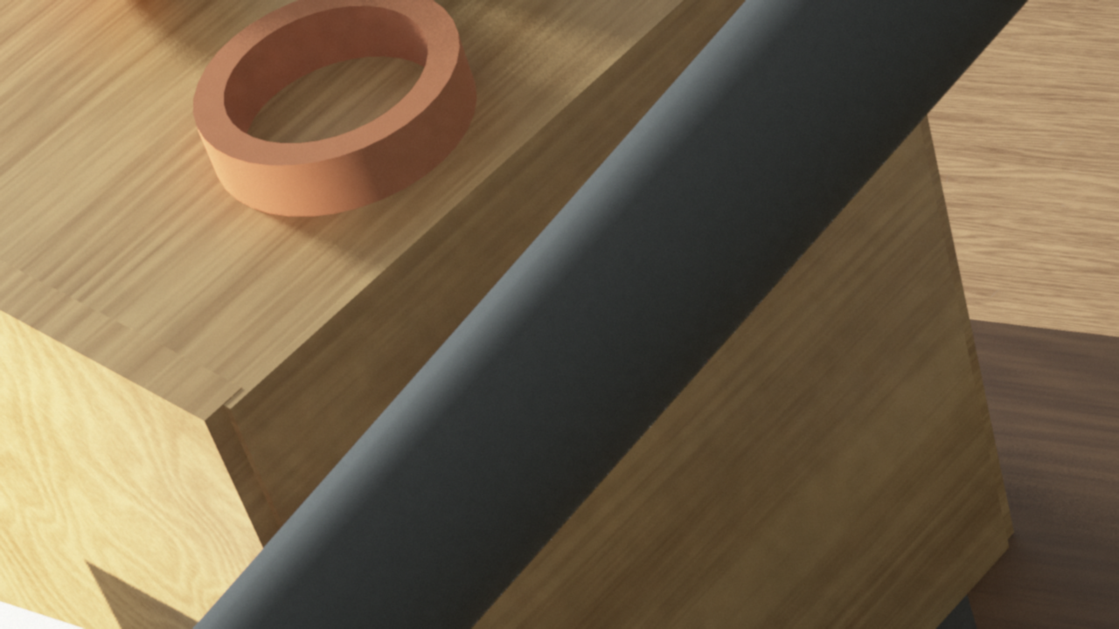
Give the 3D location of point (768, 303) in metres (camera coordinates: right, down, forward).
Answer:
(0.083, -0.004, 1.175)

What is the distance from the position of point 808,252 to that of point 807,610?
177 mm

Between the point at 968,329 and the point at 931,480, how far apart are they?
0.230ft

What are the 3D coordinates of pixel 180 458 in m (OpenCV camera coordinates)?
(-0.129, 0.049, 1.008)

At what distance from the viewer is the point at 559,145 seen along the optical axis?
1048 mm

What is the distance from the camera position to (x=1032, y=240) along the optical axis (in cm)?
272.5

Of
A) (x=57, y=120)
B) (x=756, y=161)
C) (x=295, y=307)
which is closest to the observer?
(x=756, y=161)

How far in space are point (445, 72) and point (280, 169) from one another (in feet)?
0.222

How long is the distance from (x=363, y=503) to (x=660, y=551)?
53.0 centimetres

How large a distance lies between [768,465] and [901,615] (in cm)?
15.6

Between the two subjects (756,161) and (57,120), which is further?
(57,120)

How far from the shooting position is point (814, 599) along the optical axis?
1274mm

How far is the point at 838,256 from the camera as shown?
3.937 feet

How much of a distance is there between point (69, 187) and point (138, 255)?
0.056 m

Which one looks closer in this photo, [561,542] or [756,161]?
[756,161]

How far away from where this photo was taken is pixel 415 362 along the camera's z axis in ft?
3.381

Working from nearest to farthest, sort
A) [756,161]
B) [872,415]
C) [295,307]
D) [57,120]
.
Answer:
[756,161]
[295,307]
[57,120]
[872,415]

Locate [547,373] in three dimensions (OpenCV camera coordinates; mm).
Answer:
(-3, 13, 651)

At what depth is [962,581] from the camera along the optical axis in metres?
1.363

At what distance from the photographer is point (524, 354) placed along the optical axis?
2.142 ft

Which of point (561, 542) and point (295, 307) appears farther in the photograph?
point (561, 542)

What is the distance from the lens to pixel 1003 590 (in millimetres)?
1367

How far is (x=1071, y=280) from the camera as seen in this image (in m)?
2.674
